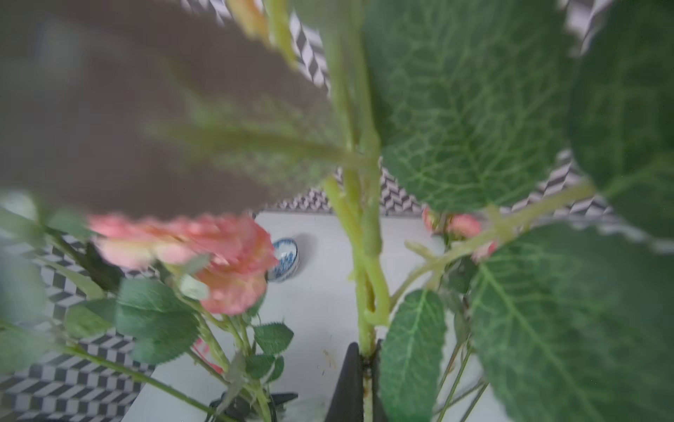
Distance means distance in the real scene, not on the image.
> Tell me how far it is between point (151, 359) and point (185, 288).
It comes to 57 millimeters.
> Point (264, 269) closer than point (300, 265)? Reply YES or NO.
YES
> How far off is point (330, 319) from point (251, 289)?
Around 389 millimeters, point to point.
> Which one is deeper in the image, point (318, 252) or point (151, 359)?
Point (318, 252) is the more distant one.
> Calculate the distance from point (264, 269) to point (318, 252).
About 479 millimeters, straight-line.
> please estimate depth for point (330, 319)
Close to 500 millimeters.
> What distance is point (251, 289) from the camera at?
It's roughly 147 millimeters from the lens.
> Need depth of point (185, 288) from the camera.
129 millimeters.
